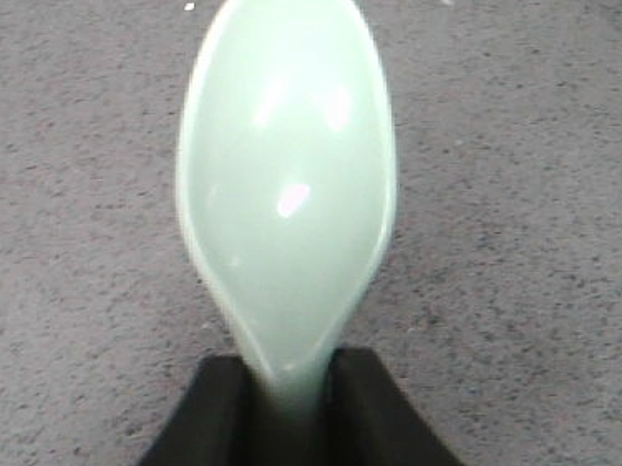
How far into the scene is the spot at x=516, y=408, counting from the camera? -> Approx. 14.8 inches
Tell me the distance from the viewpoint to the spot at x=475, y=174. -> Approx. 16.7 inches
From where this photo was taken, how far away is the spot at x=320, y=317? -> Approx. 4.5 inches
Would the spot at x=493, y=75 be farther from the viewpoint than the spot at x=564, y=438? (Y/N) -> Y
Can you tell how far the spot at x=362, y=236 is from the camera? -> Approx. 4.6 inches
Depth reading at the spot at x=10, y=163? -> Approx. 16.6 inches
